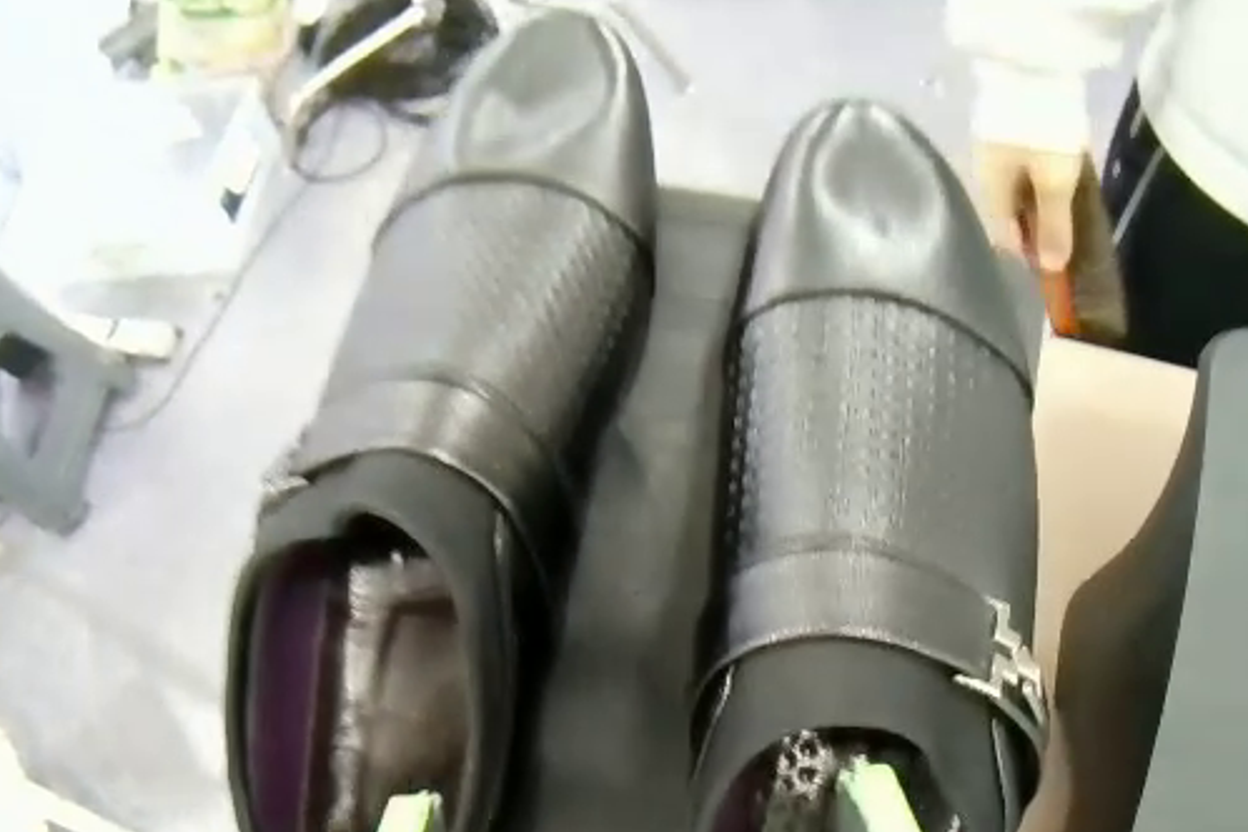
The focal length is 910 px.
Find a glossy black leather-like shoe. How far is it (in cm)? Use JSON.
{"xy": [399, 595], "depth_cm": 25.3}
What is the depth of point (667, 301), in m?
0.268
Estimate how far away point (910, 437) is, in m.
0.197
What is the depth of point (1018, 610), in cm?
19.3
